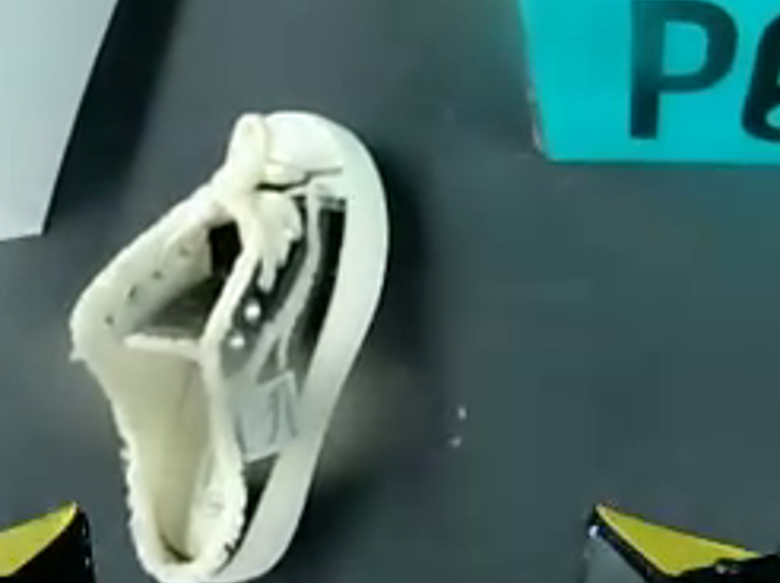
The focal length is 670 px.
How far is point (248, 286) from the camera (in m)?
0.292
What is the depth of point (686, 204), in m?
0.321
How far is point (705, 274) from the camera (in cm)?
30.5
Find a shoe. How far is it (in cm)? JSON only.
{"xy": [223, 327], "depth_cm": 27.5}
